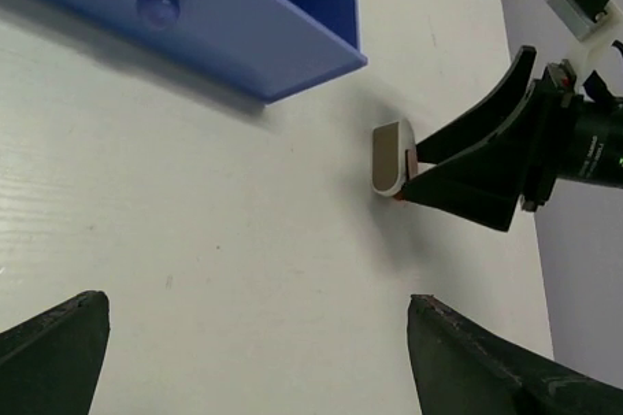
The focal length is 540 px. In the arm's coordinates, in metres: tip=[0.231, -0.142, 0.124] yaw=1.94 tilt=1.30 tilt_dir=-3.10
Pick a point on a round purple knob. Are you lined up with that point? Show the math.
Round purple knob: pixel (158, 6)
Going straight down, the gripper lands at: (51, 331)
Error right in the picture: about 0.006 m
Error up in the picture: about 0.138 m
Picture right, in the arm's axes = (cos(yaw), sin(yaw)) = (cos(1.94), sin(1.94)) = (-0.361, 0.933)
Picture up, in the arm's axes = (-sin(yaw), cos(yaw)) = (-0.933, -0.361)
Move = error right * picture right + error up * picture up = 0.006 * (-0.361, 0.933) + 0.138 * (-0.933, -0.361) = (-0.131, -0.044) m
New position = tip + move = (0.231, -0.142) + (-0.131, -0.044) = (0.100, -0.186) m
Length of the move = sqrt((-0.131)^2 + (-0.044)^2) = 0.138 m
Lined up (within 0.02 m)? 0.138 >= 0.02, so no
